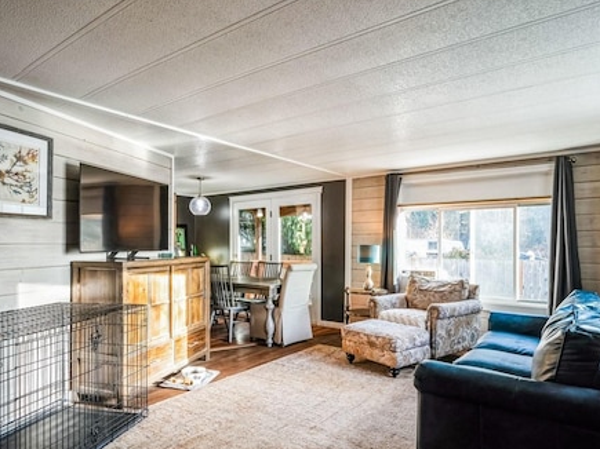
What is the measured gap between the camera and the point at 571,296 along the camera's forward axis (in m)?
3.18

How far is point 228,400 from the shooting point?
313 cm

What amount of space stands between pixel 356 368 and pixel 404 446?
5.20 ft

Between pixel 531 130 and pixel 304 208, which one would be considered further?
pixel 304 208

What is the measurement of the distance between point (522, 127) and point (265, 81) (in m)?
2.42

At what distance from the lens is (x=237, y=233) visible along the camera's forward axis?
747 cm

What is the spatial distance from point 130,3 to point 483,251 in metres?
4.75

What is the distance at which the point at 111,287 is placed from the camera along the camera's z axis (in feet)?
10.1

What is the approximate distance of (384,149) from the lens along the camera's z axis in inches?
172

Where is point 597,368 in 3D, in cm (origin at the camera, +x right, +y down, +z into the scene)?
(133, 65, 182)

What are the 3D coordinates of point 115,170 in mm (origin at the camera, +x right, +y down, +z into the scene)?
(-1717, -499, 3656)

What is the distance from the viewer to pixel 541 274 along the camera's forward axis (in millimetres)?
4742

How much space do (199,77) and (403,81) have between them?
1255mm

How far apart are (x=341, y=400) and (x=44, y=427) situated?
217 centimetres

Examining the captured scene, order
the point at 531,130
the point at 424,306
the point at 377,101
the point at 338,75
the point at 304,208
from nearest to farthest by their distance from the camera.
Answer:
the point at 338,75 < the point at 377,101 < the point at 531,130 < the point at 424,306 < the point at 304,208

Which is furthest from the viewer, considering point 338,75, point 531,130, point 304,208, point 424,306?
point 304,208

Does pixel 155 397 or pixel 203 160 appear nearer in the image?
pixel 155 397

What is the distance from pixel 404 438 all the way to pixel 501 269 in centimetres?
315

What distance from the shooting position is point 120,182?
347 cm

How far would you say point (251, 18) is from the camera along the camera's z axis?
1.82 meters

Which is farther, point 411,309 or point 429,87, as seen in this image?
point 411,309

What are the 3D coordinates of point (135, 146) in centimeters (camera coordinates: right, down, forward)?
(-164, -77, 396)

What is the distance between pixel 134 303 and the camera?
3188 mm
